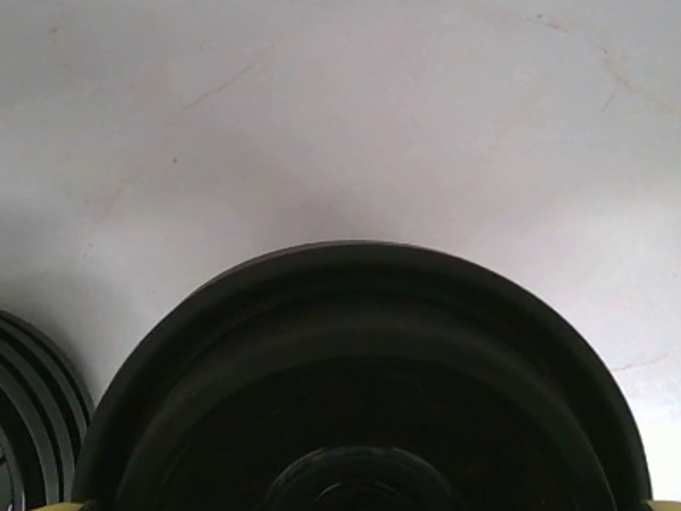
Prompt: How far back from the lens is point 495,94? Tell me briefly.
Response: About 206 millimeters from the camera.

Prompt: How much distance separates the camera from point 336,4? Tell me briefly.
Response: Looks like 205 millimeters.

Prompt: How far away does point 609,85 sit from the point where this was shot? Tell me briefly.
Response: 205 millimeters.

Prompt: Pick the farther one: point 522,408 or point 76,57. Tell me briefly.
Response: I'd go with point 76,57.

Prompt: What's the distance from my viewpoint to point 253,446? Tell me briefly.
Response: About 86 millimeters.

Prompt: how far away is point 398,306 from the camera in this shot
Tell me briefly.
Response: 92 millimeters.

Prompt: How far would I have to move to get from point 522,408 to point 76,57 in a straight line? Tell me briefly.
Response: Just about 177 millimeters.

